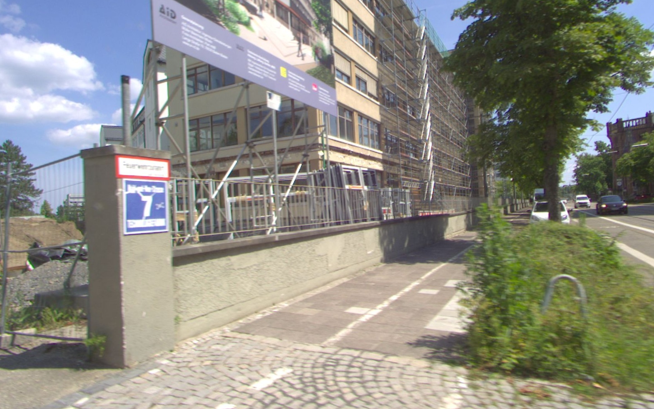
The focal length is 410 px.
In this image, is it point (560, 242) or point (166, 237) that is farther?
point (560, 242)

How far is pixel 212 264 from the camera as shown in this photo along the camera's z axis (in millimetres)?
4896

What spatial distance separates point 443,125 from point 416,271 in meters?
49.2

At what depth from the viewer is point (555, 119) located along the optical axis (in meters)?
11.9

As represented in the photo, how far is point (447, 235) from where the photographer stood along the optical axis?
53.7 feet

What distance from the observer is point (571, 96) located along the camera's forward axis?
11188 mm

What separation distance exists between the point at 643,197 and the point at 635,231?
227 feet

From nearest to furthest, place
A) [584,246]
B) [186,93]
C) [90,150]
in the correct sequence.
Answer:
[90,150] → [186,93] → [584,246]

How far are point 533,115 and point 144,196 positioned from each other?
1142 cm

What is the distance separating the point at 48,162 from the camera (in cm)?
448

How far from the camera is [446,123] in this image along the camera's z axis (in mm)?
54183

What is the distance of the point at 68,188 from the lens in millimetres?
4317

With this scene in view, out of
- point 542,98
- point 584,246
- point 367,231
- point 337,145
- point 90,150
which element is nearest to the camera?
point 90,150

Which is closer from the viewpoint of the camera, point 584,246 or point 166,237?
point 166,237

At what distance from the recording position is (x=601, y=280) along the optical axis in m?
5.51

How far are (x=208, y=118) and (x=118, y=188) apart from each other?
2948 centimetres

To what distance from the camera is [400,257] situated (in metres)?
11.0

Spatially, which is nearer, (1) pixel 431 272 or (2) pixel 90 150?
(2) pixel 90 150

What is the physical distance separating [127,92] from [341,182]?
7302mm

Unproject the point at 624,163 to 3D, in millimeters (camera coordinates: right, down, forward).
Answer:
(51939, -6783, 68880)

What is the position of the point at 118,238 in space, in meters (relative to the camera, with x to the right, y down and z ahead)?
(-1.88, 0.29, 3.79)

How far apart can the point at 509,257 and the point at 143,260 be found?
3.47 meters

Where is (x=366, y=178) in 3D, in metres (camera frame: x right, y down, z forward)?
(1.31, -0.82, 13.49)
